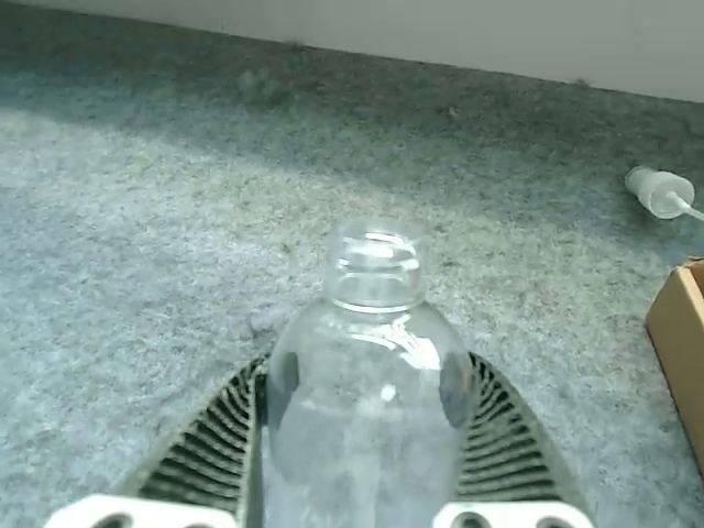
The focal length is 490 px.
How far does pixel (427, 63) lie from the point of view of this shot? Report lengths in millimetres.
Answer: Roughly 413 mm.
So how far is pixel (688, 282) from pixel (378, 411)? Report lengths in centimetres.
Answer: Roughly 18.0 cm.
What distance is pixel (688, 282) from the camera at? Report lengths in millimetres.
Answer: Roughly 212 mm.
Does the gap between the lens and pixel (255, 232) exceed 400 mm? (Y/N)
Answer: N.
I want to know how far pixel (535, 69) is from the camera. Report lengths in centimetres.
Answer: Roughly 39.0 cm.
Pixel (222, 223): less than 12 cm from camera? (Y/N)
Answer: N.
